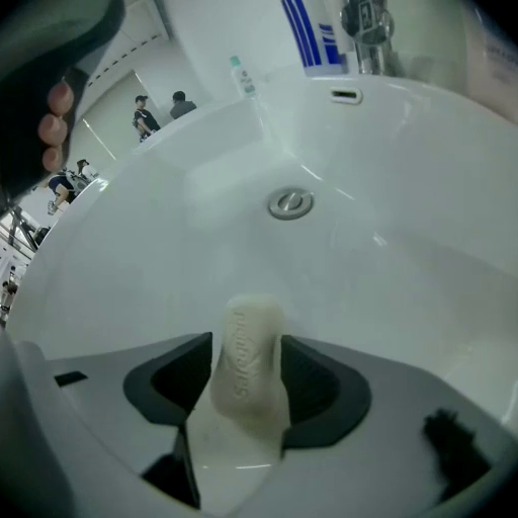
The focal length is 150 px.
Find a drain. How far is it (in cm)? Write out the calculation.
Position in the image: (288, 202)
Endpoints: (268, 203), (313, 203)
Span in the image = 313 − 268 = 45 px
True span ≈ 6.5 cm
Depth = focal length × true span ÷ span in the image = 150 × 6.5 ÷ 45 = 21.7 cm
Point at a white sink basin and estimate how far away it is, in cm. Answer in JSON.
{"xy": [387, 286], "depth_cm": 10.9}
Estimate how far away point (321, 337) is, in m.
0.11
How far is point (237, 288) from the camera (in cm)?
16.6
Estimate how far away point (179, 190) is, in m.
0.33
